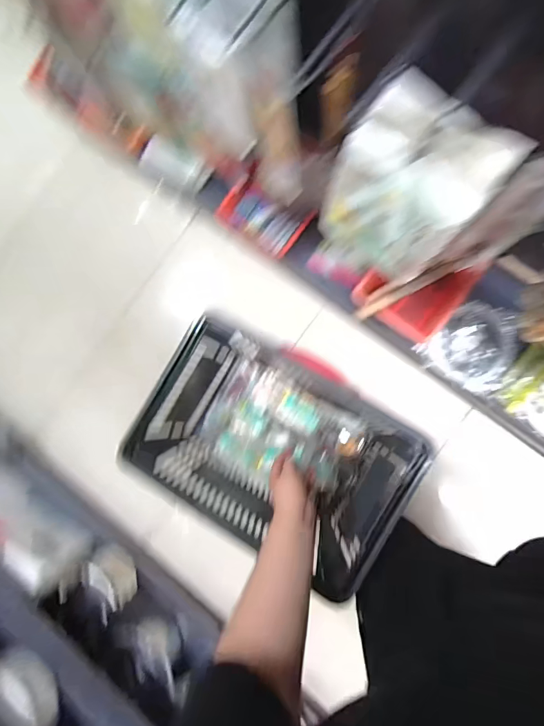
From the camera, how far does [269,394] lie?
884mm

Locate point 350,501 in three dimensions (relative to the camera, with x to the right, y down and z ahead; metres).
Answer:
(0.169, 0.300, 0.845)

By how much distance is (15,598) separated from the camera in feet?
3.489

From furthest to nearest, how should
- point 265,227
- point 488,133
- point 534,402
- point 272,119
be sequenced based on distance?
point 265,227 > point 534,402 > point 272,119 > point 488,133

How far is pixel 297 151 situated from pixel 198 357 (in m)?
0.490

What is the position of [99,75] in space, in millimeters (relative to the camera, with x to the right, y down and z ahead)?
(-443, -739, 1005)

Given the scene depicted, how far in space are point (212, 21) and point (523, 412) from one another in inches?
45.60

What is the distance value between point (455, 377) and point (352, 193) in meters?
0.696

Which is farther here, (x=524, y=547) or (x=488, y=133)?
(x=524, y=547)

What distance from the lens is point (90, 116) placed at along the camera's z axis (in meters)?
1.287

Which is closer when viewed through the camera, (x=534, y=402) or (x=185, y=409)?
(x=185, y=409)

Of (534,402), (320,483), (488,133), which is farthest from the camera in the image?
(534,402)

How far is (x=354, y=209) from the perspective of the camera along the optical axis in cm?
78.0

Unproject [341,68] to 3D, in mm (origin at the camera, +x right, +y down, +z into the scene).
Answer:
(113, -475, 631)

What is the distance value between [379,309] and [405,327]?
11.1 cm

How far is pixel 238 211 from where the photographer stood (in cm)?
127.7

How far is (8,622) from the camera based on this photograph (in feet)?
3.400

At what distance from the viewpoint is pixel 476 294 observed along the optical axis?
1168mm

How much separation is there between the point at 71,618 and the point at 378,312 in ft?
4.049

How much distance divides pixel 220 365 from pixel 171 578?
2.977ft

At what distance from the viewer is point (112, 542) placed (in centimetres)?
147.1

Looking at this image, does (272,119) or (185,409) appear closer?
(272,119)

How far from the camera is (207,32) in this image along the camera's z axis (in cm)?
61.5
